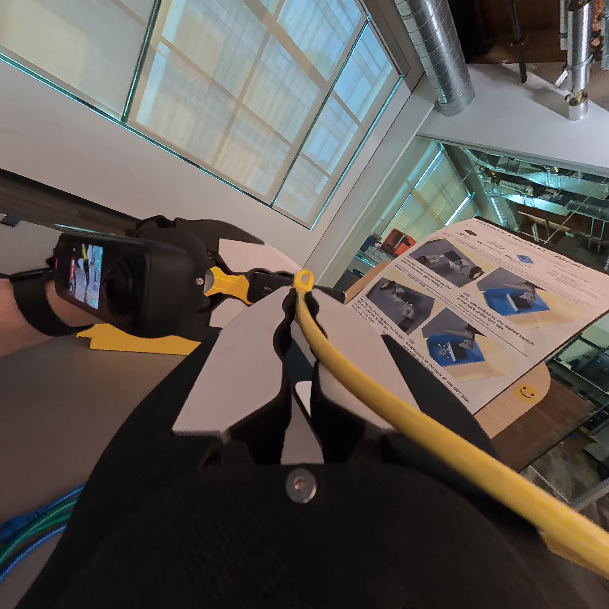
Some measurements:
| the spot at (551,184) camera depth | 293 centimetres |
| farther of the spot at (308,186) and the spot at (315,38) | The spot at (308,186) |
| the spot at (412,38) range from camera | 226 centimetres |
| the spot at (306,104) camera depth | 275 centimetres |
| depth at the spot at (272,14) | 222 centimetres |
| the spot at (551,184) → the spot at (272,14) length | 335 centimetres |
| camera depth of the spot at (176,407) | 7 centimetres |
